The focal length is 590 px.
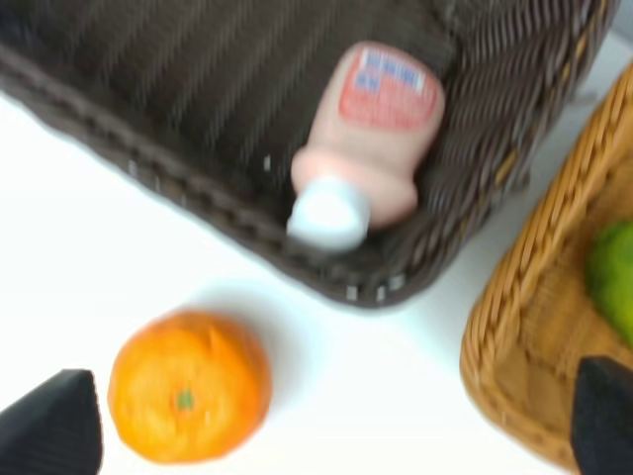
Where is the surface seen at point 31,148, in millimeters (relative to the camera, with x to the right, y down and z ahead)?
(-149, -49, 316)

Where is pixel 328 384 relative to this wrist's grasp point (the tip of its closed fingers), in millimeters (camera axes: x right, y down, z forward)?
(2, 44, 192)

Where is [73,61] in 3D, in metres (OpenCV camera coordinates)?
(-0.127, -0.095, 0.317)

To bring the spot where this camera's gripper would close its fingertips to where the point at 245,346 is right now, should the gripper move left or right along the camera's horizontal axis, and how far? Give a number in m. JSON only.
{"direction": "left", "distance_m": 0.036}

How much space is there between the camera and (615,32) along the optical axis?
0.32 metres

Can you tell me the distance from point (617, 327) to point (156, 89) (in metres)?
0.25

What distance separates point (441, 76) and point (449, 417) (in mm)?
182

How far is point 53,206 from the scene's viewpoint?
1.031 feet

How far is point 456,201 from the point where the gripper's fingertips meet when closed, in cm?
12.7

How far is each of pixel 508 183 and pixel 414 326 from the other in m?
0.12

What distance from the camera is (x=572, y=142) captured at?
0.33 m

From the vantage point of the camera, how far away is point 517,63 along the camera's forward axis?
0.26 m

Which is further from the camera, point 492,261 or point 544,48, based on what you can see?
point 492,261

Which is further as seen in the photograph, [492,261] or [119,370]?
[492,261]

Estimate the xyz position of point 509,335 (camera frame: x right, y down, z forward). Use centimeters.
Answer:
(8.3, 4.0, 25.6)

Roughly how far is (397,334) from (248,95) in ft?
0.50

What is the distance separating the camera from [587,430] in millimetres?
112

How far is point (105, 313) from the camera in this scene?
31.1cm

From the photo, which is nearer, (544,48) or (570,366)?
(544,48)

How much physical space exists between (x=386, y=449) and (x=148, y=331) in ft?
0.46

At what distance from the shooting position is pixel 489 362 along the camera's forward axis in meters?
0.25

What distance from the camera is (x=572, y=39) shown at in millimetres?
236

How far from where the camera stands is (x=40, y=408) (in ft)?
0.32

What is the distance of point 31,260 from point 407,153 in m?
0.20

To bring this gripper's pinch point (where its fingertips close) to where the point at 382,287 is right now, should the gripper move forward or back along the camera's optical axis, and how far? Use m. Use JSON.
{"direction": "forward", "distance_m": 0.101}
